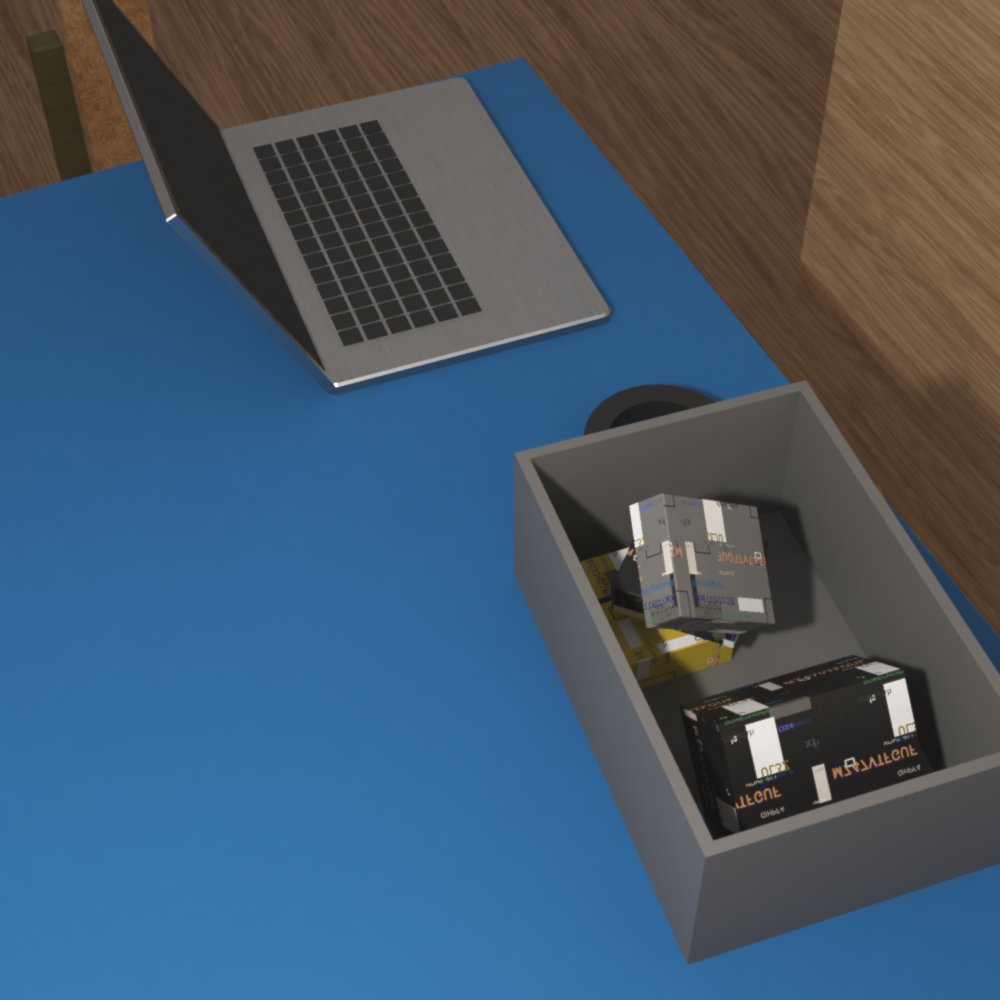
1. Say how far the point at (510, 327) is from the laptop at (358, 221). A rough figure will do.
177 mm
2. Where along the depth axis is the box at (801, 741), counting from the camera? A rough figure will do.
953 mm
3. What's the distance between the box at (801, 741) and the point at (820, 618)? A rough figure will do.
174 mm
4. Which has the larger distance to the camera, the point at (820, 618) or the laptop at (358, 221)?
the laptop at (358, 221)
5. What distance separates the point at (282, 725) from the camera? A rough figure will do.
1062 mm
